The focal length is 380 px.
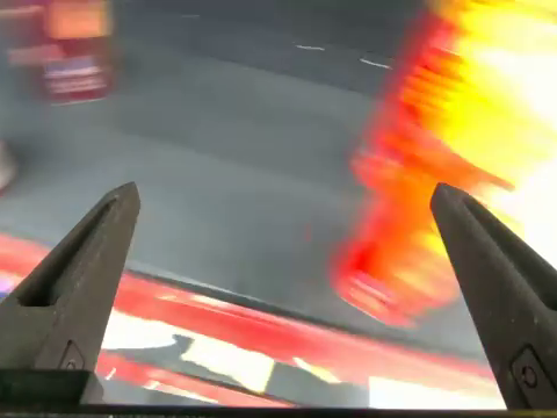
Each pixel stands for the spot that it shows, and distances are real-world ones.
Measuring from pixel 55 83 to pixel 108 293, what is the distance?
0.417 meters

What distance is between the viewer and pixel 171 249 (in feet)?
1.033

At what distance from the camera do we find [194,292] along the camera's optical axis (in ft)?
0.977

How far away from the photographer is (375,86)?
0.467m

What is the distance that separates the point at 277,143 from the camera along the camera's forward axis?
41.1cm

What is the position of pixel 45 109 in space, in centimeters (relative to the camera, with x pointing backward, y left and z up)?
(-39.5, 25.0, 10.7)

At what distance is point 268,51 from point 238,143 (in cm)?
13.5

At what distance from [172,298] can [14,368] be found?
0.787 ft

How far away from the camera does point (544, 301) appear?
86 millimetres

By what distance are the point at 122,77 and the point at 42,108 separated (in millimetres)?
98

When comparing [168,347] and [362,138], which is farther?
[362,138]

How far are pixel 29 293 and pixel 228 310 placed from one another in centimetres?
23.0

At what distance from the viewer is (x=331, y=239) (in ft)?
1.140

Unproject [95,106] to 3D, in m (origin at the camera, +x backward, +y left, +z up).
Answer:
(-0.409, 0.201, 0.113)

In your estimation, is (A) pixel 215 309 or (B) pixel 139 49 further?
(B) pixel 139 49

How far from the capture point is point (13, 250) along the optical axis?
0.294 m

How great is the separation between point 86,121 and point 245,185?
0.187 metres

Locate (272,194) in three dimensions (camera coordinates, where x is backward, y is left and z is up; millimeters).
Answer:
(-369, 6, 13)

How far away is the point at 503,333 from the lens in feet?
0.303

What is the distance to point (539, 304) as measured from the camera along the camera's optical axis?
0.083 m
